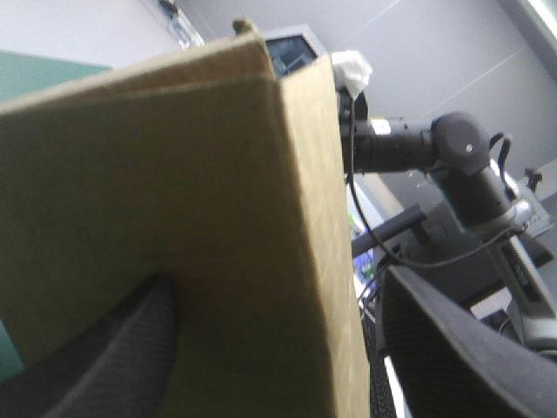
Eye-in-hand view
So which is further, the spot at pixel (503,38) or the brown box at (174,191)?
the spot at pixel (503,38)
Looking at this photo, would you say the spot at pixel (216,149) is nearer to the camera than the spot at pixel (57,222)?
yes
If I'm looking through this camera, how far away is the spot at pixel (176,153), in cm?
10.2 cm
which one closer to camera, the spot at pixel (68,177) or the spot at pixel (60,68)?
the spot at pixel (68,177)
